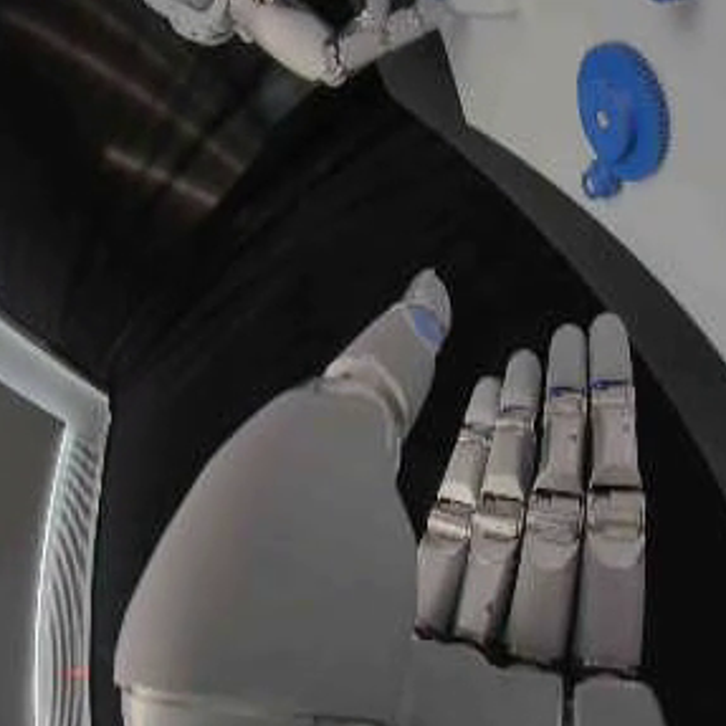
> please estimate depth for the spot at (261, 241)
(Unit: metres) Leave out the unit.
1.410
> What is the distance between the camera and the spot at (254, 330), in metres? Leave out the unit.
1.168
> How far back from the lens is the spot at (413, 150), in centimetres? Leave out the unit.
121.6
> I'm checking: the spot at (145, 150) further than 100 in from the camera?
nope
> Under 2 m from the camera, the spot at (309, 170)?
yep
